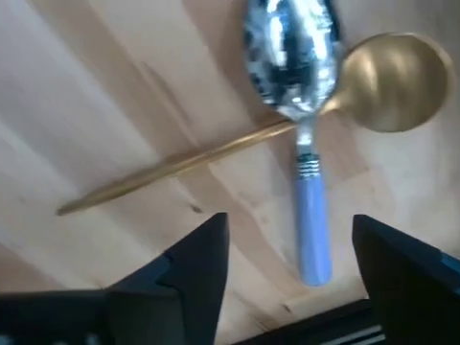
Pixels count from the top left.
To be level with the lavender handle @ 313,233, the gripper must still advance 0.047 metres.
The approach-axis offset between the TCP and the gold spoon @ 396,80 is 0.030 metres.
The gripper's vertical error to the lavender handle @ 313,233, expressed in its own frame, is 0.032 metres down.
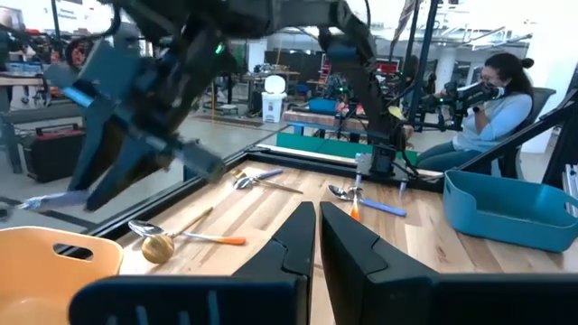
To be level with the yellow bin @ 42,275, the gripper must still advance 0.139 metres.
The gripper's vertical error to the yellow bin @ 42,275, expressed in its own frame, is 0.150 metres down.
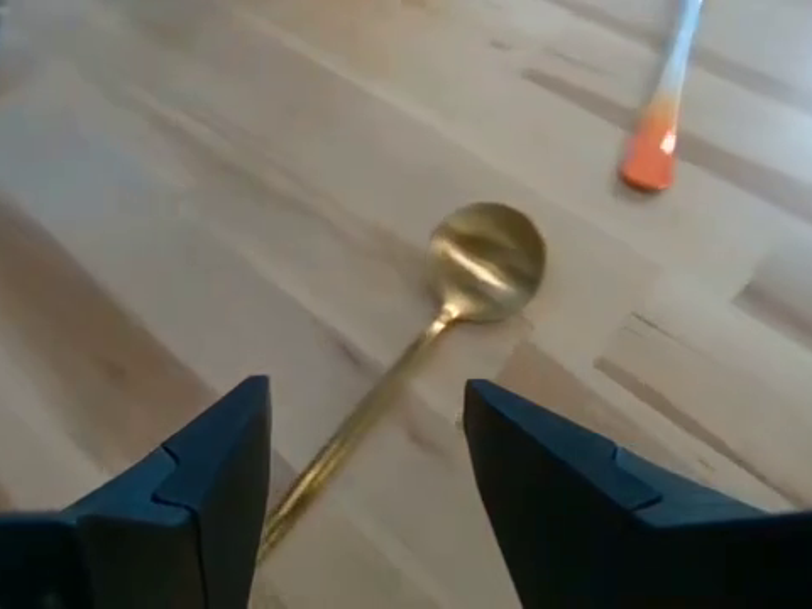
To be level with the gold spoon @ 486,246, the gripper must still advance 0.088 metres.
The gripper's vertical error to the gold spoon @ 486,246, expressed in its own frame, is 0.008 metres up.
